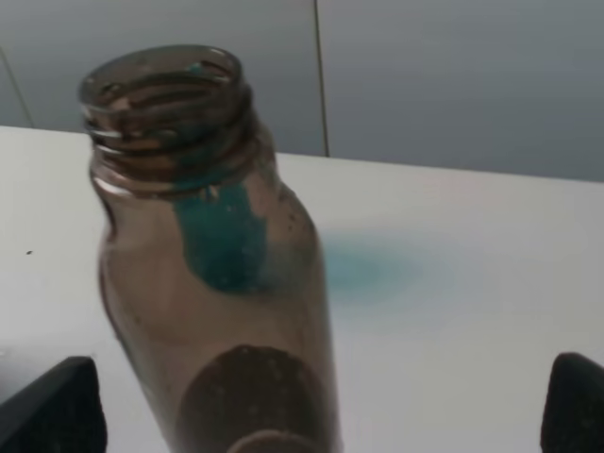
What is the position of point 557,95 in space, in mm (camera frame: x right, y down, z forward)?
(232, -121, 532)

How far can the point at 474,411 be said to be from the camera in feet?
0.988

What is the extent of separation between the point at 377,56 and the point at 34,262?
36.0cm

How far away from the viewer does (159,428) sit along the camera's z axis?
30.8 cm

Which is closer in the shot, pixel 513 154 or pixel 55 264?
pixel 55 264

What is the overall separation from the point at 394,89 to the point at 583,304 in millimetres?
303

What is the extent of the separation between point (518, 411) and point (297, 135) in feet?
1.407

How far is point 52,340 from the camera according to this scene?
0.361 m

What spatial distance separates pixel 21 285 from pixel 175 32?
0.337 meters

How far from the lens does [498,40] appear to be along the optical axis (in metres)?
0.520

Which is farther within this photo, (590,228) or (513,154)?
(513,154)

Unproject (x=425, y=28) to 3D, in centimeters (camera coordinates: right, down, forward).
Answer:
(11.2, -18.4, 53.4)

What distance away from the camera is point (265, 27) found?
1.929ft

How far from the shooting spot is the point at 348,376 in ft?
1.062

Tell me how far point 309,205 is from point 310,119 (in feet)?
0.696

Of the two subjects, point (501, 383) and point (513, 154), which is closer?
point (501, 383)

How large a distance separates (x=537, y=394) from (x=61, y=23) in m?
0.606

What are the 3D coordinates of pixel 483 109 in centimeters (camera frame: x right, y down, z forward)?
(17.5, -11.6, 56.5)

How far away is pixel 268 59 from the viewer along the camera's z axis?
0.611 metres

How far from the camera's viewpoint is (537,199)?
44.0cm

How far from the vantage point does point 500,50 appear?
1.724 feet
